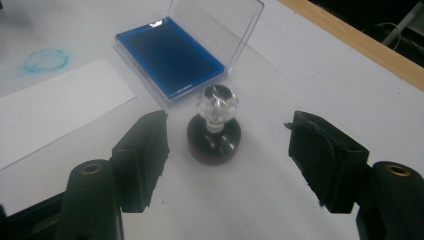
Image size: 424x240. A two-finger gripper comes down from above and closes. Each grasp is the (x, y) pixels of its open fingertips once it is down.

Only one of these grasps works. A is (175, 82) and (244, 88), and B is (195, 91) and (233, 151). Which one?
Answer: B

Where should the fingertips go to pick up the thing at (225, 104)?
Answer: [[175, 117], [251, 116]]

